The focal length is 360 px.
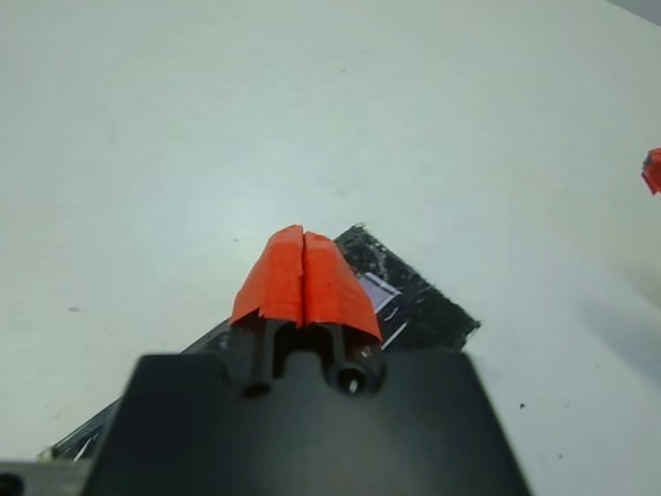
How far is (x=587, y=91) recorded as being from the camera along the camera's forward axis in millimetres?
285

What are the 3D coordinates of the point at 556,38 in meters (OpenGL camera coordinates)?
(0.194, 0.180, -0.338)

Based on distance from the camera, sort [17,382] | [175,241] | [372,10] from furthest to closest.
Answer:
[372,10] → [175,241] → [17,382]

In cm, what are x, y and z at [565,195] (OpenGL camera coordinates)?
(12.3, 2.7, -20.3)

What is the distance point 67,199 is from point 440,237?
0.148 metres

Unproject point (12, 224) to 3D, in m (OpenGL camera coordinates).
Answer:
(-0.109, 0.008, -0.118)

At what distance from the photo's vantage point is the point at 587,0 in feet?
1.468

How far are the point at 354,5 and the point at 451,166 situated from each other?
0.168 meters

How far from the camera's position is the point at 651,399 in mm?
137

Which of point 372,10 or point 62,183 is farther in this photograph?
point 372,10

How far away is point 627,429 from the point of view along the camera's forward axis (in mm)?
127

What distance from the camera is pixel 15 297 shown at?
10.4 cm

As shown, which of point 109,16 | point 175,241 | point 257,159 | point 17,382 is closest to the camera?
point 17,382

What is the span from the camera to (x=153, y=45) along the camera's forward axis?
198 mm

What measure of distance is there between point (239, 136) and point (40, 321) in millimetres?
111

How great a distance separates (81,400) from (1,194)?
0.085 m

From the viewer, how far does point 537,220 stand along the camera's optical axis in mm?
185

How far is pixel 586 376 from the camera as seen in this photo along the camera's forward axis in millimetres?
136

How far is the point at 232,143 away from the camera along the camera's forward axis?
167 millimetres

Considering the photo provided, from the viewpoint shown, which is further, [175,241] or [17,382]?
[175,241]

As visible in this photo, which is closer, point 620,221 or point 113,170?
point 113,170

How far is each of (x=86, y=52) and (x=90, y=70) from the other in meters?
0.017

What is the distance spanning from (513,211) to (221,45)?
0.596 ft
